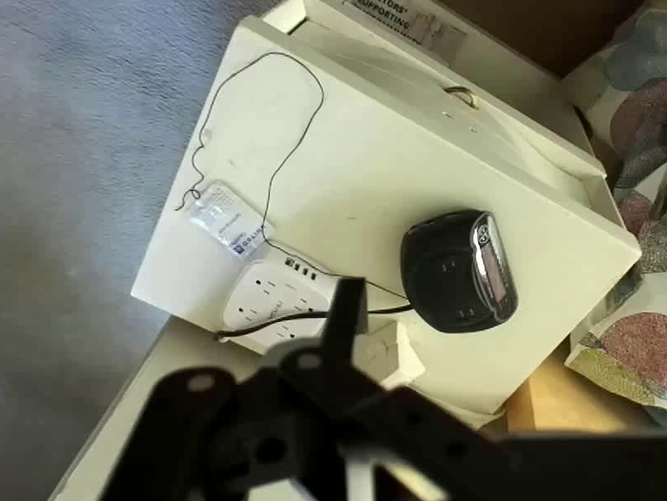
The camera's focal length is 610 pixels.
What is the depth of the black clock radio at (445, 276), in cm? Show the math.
True size ≈ 10.6 cm
Endpoints: (405, 288), (505, 260)
Size in the image = √((505 − 405)² + (288 − 260)²) = 104 px
Distance = focal length × true size / size in the image = 610 × 10.6 / 104 = 62.2 cm
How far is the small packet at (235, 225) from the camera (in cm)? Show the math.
True size ≈ 8.0 cm
Endpoints: (200, 195), (258, 245)
Size in the image = √((258 − 200)² + (245 − 195)²) = 77 px
Distance = focal length × true size / size in the image = 610 × 8.0 / 77 = 63.4 cm
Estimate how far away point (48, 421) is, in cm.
190.9
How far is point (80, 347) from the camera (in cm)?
173.6
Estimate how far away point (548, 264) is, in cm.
64.3
